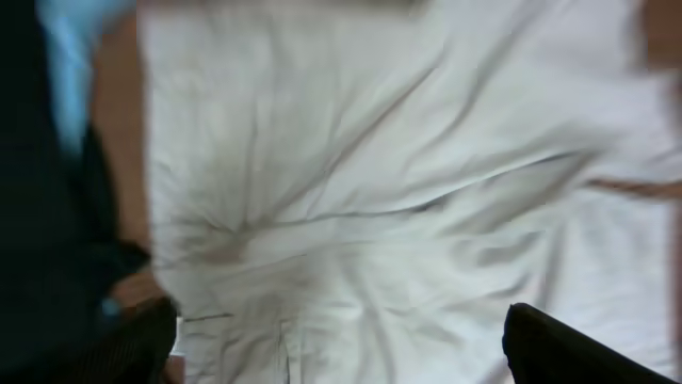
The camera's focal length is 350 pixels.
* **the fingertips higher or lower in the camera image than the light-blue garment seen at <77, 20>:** lower
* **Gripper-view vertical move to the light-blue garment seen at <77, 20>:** up
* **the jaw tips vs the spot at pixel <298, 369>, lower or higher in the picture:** higher
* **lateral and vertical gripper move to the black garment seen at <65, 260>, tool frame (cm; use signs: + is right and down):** [-23.2, 10.4]
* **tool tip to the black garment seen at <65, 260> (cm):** 30.1
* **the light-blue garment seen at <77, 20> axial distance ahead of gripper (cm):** 26.2
